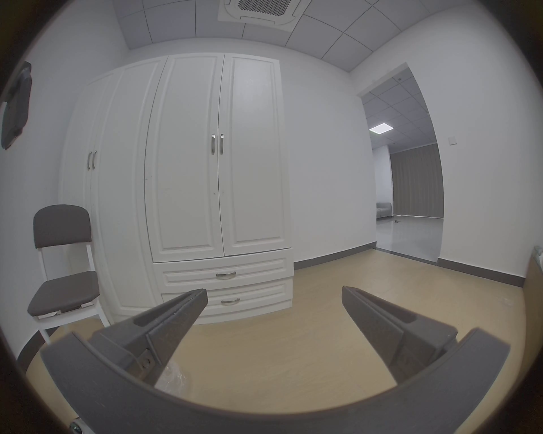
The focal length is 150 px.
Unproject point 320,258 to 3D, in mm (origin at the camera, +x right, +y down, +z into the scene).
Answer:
(563, 477, 1633)

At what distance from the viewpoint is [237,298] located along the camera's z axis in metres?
0.787

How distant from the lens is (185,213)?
0.683m

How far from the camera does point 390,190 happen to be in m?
4.582

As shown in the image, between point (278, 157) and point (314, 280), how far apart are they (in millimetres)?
1098

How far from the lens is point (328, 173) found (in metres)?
1.574

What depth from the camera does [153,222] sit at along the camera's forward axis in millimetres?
631

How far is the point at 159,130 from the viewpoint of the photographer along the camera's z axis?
0.595m

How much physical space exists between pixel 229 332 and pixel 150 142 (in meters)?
1.142

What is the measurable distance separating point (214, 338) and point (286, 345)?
39.6 centimetres

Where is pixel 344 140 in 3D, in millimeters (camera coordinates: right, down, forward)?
(928, -980, 1632)

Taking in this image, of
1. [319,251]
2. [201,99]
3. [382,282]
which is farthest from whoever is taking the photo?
[319,251]

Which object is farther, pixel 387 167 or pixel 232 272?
pixel 387 167

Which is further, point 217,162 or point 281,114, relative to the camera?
point 281,114

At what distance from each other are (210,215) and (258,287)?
1.635ft

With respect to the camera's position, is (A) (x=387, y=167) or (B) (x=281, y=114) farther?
(A) (x=387, y=167)

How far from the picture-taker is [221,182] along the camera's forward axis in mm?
729

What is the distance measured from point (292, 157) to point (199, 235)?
1.152 meters

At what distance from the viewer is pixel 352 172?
1698mm

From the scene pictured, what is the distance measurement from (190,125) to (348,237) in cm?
194.5

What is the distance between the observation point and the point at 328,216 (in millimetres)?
1617

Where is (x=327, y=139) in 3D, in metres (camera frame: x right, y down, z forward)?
(0.659, -0.921, 1.545)

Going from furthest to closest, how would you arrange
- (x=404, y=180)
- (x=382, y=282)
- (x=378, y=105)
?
(x=404, y=180), (x=378, y=105), (x=382, y=282)
